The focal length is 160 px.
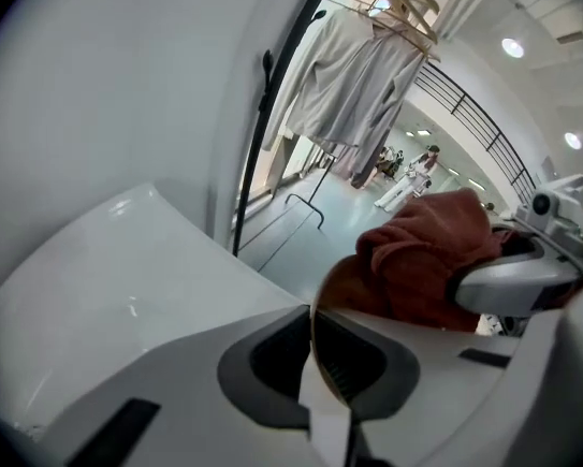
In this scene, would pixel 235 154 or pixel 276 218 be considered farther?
pixel 276 218

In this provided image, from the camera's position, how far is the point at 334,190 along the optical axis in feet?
7.72

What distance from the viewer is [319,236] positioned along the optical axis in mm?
1543

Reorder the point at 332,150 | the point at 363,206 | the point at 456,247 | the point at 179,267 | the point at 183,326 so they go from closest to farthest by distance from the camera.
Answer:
the point at 456,247 < the point at 183,326 < the point at 179,267 < the point at 332,150 < the point at 363,206

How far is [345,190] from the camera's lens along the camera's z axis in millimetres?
2539

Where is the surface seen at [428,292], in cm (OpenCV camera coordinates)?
(8.1, 3.7, 7.4)

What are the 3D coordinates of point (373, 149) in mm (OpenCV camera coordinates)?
(308, -322, 526)

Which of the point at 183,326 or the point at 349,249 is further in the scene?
the point at 349,249

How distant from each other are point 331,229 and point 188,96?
162.7 centimetres

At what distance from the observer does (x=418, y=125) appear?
134.57 inches

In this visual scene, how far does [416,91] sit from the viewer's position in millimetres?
2511

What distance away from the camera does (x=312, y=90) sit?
1.735 feet

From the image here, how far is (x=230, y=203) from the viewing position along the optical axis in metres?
0.48

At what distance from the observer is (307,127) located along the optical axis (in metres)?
0.59

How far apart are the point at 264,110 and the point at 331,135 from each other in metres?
0.37

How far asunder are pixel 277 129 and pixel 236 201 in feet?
1.56

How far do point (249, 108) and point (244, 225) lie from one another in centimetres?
105.9

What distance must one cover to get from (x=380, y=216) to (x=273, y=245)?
2.03m

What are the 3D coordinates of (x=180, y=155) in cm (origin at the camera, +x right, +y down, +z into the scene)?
(-20.3, -13.9, 24.8)

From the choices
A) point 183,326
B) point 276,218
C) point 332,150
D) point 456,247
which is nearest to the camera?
point 456,247

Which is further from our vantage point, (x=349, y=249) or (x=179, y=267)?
(x=349, y=249)

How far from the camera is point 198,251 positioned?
7.44 inches

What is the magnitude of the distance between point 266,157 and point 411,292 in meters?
1.39
